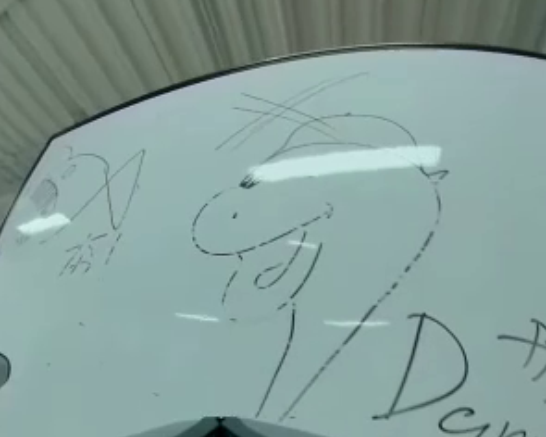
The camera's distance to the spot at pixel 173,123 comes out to 45.1 cm.
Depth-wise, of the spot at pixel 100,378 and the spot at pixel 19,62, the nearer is the spot at pixel 100,378.
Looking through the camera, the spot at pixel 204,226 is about 30.4 cm away.
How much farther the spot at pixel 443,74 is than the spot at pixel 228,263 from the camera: 10.2 cm.
